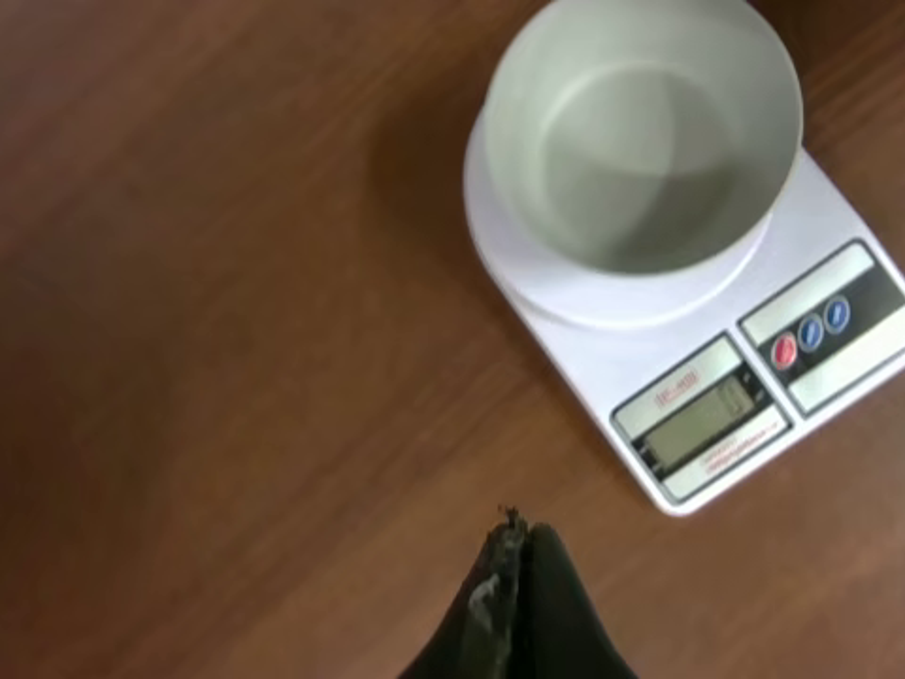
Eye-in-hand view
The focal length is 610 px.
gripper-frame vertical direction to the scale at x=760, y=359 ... Down
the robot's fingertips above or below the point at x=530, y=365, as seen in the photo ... Below
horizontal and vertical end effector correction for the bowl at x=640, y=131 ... Right by 47 mm, up by 36 mm
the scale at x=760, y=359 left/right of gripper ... Right
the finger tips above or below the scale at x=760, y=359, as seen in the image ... Below
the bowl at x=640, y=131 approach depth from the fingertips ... 219 mm
